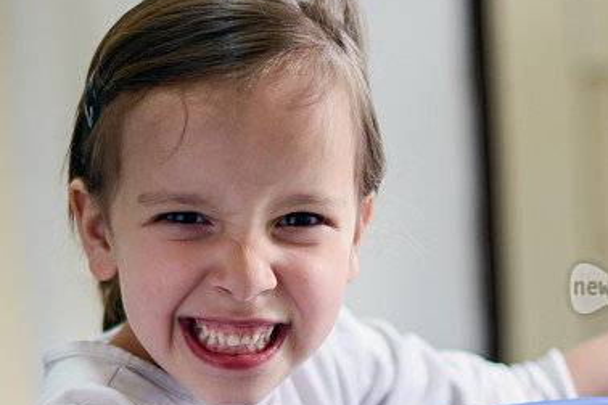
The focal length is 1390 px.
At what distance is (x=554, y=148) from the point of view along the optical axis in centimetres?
209

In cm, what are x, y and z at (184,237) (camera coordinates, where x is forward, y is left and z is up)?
(73, 6, -2)

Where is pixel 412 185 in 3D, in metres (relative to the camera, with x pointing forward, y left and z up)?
(1.12, -0.09, 0.01)

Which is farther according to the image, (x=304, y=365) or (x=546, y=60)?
(x=546, y=60)

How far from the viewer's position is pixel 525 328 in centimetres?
212

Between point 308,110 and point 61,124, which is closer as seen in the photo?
point 308,110

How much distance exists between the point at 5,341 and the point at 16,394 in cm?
8

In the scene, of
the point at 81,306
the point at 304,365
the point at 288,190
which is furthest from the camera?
the point at 81,306

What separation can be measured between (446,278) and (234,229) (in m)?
1.38

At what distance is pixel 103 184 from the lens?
2.54 feet

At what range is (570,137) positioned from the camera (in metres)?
2.07

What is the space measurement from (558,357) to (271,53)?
40 cm

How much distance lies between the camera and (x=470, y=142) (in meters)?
2.13

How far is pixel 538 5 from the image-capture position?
207 cm

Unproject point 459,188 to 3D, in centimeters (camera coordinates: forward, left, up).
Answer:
(212, -24, 2)

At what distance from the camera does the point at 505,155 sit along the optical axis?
6.97ft

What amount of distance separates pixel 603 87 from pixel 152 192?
141 centimetres

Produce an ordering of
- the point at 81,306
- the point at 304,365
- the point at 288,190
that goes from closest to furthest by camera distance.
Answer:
the point at 288,190
the point at 304,365
the point at 81,306

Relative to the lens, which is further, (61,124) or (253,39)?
(61,124)

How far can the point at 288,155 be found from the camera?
2.40 feet

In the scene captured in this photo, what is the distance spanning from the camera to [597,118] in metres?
2.05

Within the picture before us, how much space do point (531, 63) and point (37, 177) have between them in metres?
0.74

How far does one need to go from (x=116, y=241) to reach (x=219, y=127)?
0.10 metres
